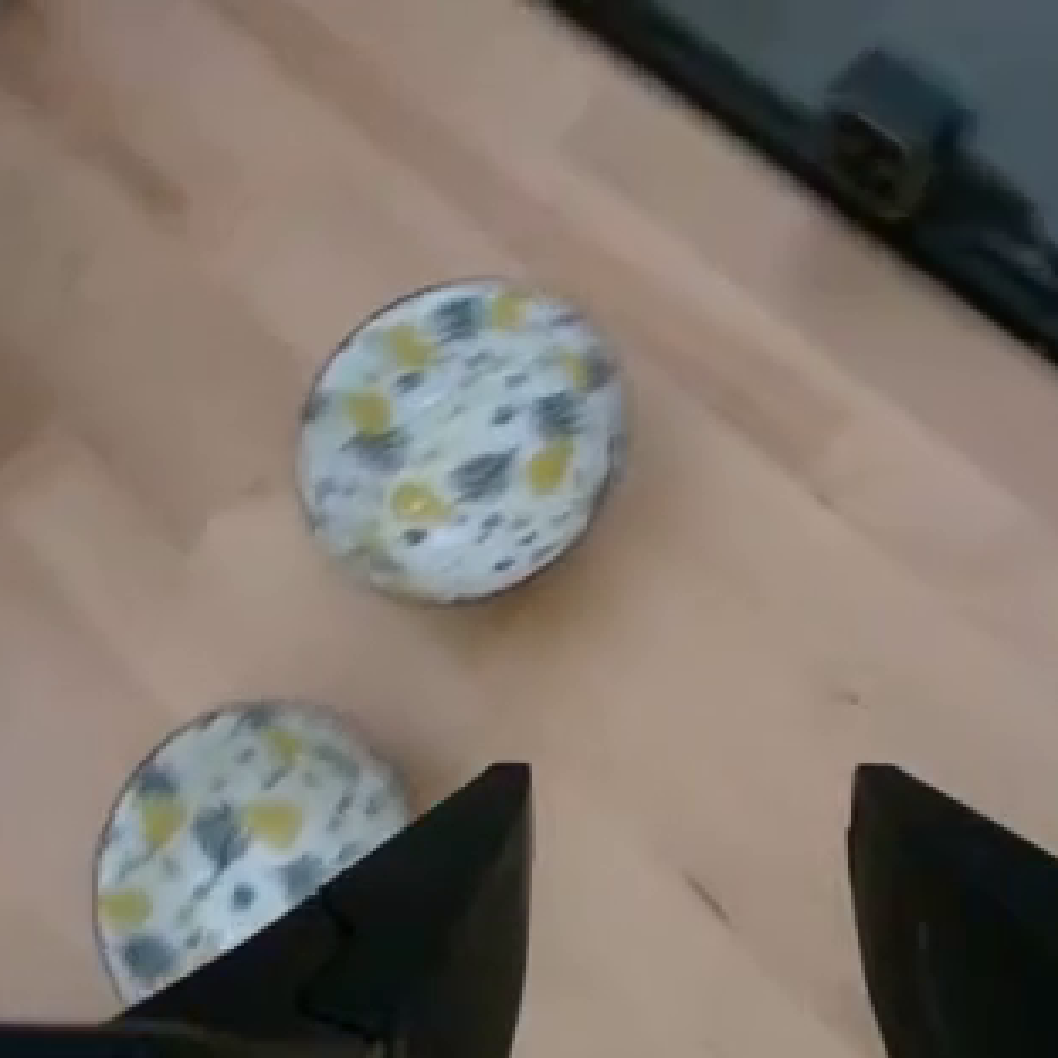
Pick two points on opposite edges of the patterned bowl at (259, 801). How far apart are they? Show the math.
Real span ≈ 10.9 cm
Edge pixels: (97, 916), (351, 735)
Span in pixels = √((351 - 97)² + (916 - 735)²) = 312 px
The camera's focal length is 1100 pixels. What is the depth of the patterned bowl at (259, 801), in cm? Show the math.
Depth = focal length · real span / span in pixels = 1100 · 10.9 / 312 = 38.4 cm
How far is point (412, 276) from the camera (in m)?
0.47
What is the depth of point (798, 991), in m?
0.39
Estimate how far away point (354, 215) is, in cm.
48.7
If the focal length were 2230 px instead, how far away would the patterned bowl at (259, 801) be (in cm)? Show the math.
Depth = focal length · real span / span in pixels = 2230 · 10.9 / 312 = 77.9 cm
